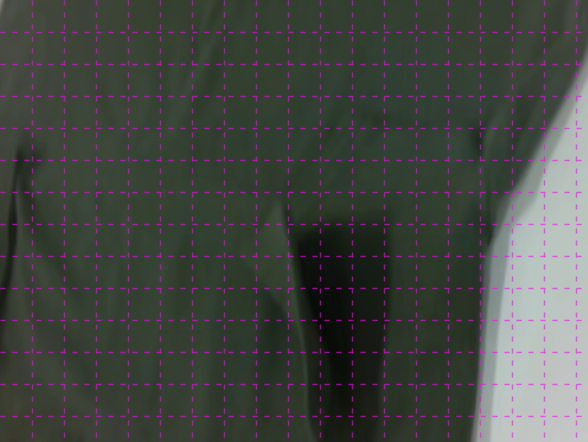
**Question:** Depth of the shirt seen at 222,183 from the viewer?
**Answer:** 42.2 cm

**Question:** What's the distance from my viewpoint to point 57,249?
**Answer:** 47.6 cm

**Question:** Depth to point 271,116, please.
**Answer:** 42.1 cm

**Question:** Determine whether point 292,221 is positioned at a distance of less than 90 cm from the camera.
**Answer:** Yes

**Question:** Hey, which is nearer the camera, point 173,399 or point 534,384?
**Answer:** Point 534,384

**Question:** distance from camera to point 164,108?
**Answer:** 47.1 cm

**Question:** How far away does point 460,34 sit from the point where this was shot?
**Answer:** 37.3 cm

